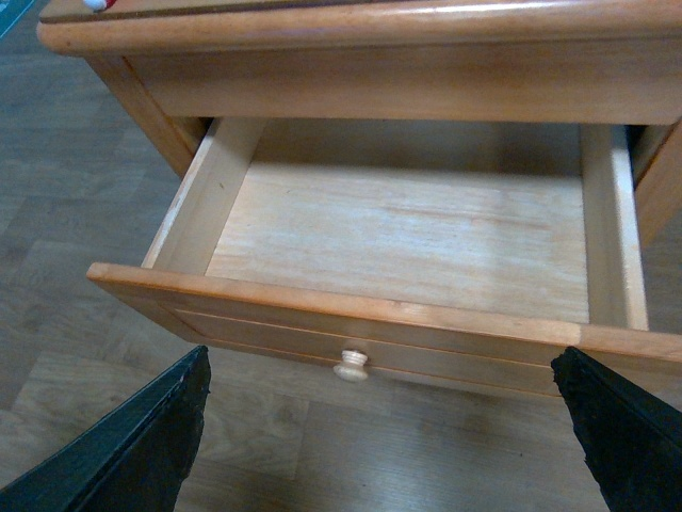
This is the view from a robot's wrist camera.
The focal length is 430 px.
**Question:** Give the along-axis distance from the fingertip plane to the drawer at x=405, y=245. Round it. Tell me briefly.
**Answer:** Around 10in to go.

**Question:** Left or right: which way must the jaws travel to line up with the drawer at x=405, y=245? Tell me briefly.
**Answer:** right

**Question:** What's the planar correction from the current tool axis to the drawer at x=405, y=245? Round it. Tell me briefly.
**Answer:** It's 2in right and 4in down.

